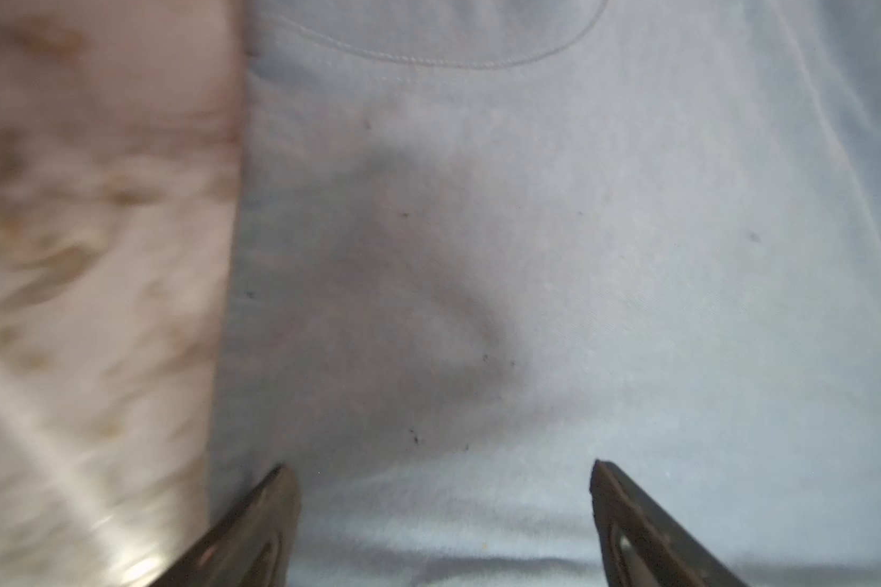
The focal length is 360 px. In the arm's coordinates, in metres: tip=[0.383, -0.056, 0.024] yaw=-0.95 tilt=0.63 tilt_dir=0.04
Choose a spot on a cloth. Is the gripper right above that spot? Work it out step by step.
Cloth: at (598, 222)
Spot straight below the gripper: (411, 455)
Gap right in the picture ≈ 0.067 m
Gap up in the picture ≈ 0.074 m
Picture right, in the arm's axes = (cos(yaw), sin(yaw)) = (cos(-0.95), sin(-0.95)) = (0.582, -0.813)
Picture up, in the arm's axes = (-sin(yaw), cos(yaw)) = (0.813, 0.582)
Move = gap right × picture right + gap up × picture up = 0.067 × (0.582, -0.813) + 0.074 × (0.813, 0.582) = (0.099, -0.011) m
Target = tip + move = (0.383, -0.056) + (0.099, -0.011) = (0.482, -0.067) m
Length of the move = √(0.099² + (-0.011)²) = 0.100 m
Lined up (within 0.02 m)? 0.100 ≥ 0.02, so no
